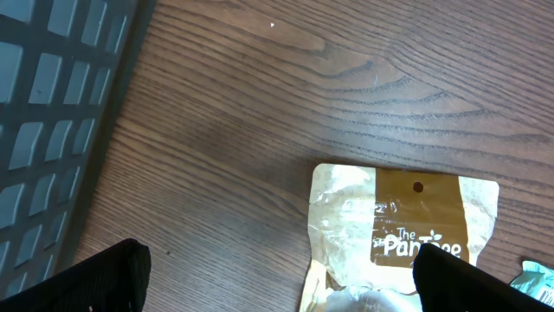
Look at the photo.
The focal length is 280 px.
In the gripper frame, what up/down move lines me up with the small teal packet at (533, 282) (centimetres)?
Down by 12.0 cm.
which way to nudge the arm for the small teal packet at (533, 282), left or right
Right.
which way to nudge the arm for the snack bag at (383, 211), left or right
Right.
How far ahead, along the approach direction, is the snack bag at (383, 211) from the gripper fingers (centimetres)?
About 8.4 cm.
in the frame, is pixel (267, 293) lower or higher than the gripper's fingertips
Lower.
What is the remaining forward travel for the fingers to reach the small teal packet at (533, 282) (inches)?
About 3.5 in.
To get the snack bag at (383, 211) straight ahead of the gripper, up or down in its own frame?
Down.
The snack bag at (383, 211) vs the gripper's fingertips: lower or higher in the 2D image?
Higher.
